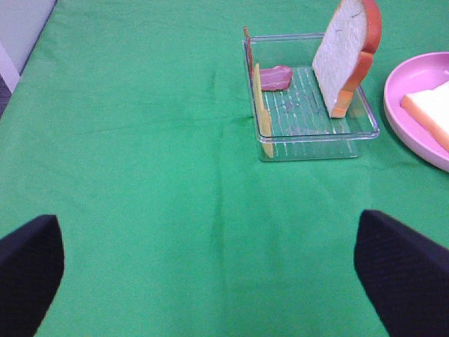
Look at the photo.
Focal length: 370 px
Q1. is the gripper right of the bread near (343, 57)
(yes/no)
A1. No.

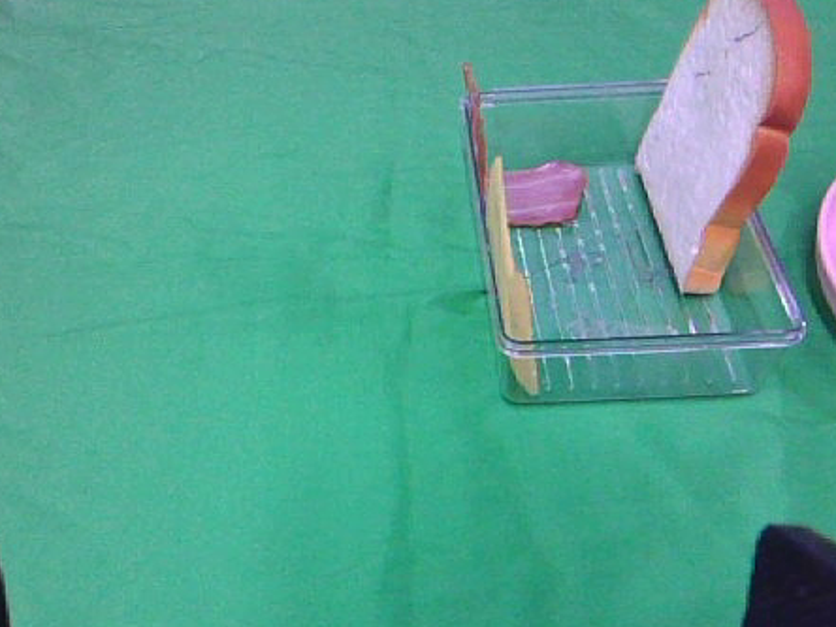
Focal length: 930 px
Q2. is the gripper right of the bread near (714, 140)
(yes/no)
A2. No.

